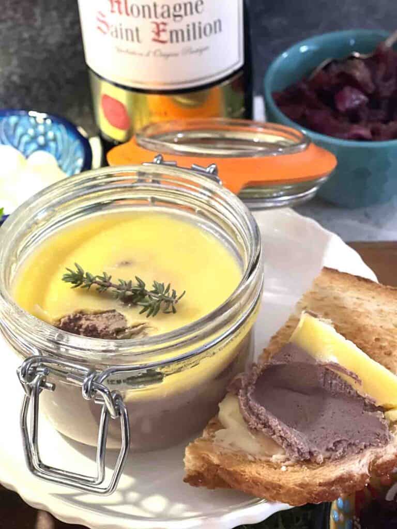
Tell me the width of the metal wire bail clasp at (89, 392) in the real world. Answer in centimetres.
about 3.8 centimetres

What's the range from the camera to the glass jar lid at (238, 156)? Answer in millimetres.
about 468 millimetres

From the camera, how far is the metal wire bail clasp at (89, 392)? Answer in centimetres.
about 35.6 centimetres

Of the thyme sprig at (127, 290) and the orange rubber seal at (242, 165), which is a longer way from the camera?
the orange rubber seal

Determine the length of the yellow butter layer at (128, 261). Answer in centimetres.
about 8.7 centimetres

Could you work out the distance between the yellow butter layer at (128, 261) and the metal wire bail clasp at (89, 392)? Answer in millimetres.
about 75 millimetres

